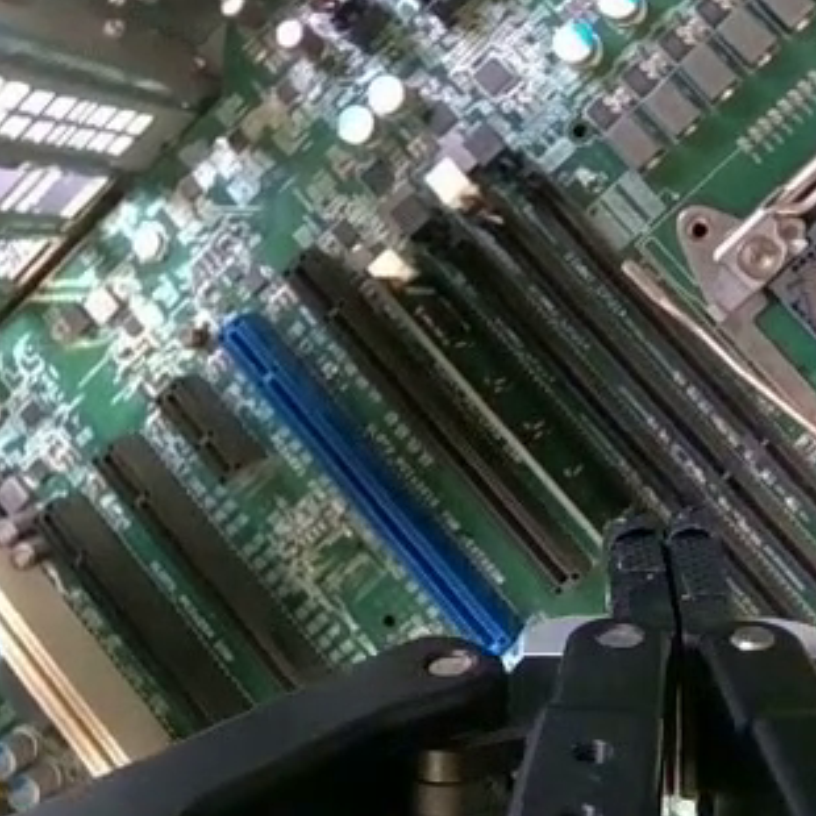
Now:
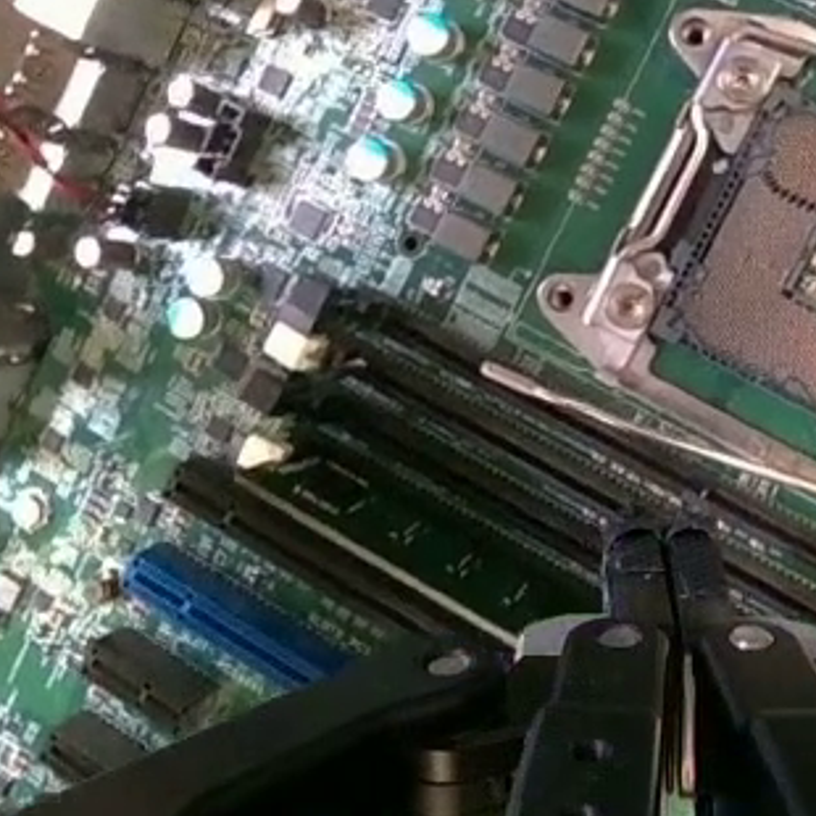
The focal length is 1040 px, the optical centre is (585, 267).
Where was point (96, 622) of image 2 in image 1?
[174, 362]
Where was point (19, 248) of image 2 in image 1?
[227, 7]
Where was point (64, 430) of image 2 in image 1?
[204, 183]
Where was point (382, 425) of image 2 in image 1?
[498, 281]
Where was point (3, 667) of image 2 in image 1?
[79, 371]
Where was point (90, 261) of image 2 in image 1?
[288, 42]
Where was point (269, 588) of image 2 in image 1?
[341, 388]
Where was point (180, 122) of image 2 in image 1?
out of view
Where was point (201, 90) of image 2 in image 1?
out of view
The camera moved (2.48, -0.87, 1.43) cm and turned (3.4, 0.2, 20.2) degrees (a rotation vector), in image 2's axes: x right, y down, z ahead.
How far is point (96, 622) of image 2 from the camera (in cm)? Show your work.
Match in image 1: (174, 362)
Lens distortion: small
Corrected for the turn = (174, 362) rotated by (-3.4, -0.2, -20.2) degrees = (235, 563)
Parallax in x = 235 − 96 = 139 px
Pixels from centre = 235 − 585 = -350 px
Depth = (focal length × move right − pixels from centre × move ahead) / parallax = (1040 × 2.48 − (-350) × 1.43) / 139 = (2579.2 − (-500.5)) / 139 = 3079.7 / 139 = 22.2 cm
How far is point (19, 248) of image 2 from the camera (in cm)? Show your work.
Match in image 1: (227, 7)
Lens distortion: small
Corrected for the turn = (227, 7) rotated by (-3.4, -0.2, -20.2) degrees = (170, 208)
Parallax in x = 170 − 19 = 151 px
Pixels from centre = 170 − 585 = -415 px
Depth = (focal length × move right − pixels from centre × move ahead) / parallax = (1040 × 2.48 − (-415) × 1.43) / 151 = (2579.2 − (-593.45)) / 151 = 3172.65 / 151 = 21.0 cm
